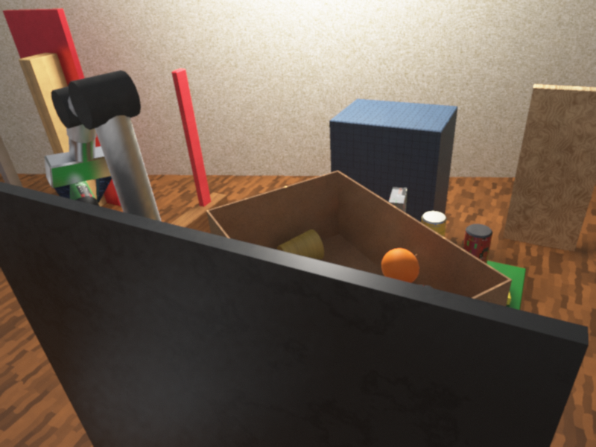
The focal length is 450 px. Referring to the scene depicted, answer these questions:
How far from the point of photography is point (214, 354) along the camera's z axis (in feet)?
1.871

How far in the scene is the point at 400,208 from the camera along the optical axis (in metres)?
1.203

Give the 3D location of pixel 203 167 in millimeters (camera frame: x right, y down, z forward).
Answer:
(-565, -333, 2689)

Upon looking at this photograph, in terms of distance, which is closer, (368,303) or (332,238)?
(368,303)

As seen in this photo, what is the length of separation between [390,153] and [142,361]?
5.828 ft

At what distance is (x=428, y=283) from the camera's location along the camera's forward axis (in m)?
1.069

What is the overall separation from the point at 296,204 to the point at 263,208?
105 mm

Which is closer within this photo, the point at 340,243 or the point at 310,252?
the point at 310,252

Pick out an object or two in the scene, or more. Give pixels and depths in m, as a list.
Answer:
- can (478,241): 1.148 m
- cup (305,246): 1.235 m

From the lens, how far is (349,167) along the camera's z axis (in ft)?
7.766

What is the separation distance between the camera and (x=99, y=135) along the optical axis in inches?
26.38

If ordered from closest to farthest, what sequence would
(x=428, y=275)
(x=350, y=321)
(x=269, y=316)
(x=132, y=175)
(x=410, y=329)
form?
(x=410, y=329) < (x=350, y=321) < (x=269, y=316) < (x=132, y=175) < (x=428, y=275)

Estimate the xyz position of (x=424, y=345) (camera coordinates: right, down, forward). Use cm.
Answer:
(11.2, 10.8, 39.7)

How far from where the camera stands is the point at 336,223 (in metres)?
1.383

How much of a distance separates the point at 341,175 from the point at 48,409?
160.0 centimetres

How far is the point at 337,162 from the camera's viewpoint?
7.818 feet

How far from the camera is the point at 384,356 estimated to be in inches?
16.84

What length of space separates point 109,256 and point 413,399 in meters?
0.399
